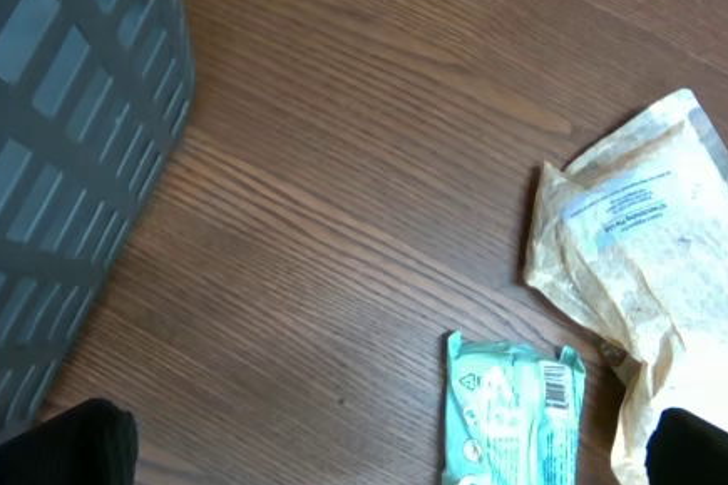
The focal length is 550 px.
Operator: What planar move lines the claw up with the grey basket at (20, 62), no forward motion?
1: 94 mm right, then 52 mm down 2: 94 mm right, then 52 mm up 3: 94 mm left, then 52 mm down 4: 94 mm left, then 52 mm up
Robot: 4
Operator: gripper has to go right for the teal packet at (514, 390)?
1: No 2: Yes
Robot: 2
Operator: How far does the hand need to go straight ahead to be even with the grey basket?
1: 157 mm 2: 17 mm 3: 36 mm 4: 75 mm
Robot: 4
Operator: What left-right shift would put the TCP in line with the beige pouch?
1: 149 mm left 2: 149 mm right
Robot: 2
Operator: Robot, how far forward along the gripper's pointing direction is the teal packet at (514, 390) from your fingertips?
1: 306 mm 2: 595 mm 3: 158 mm 4: 1155 mm
Robot: 3
Operator: How far forward, along the gripper's axis, is the beige pouch from the tips of the jaws?
1: 89 mm 2: 43 mm 3: 21 mm 4: 185 mm
Robot: 4
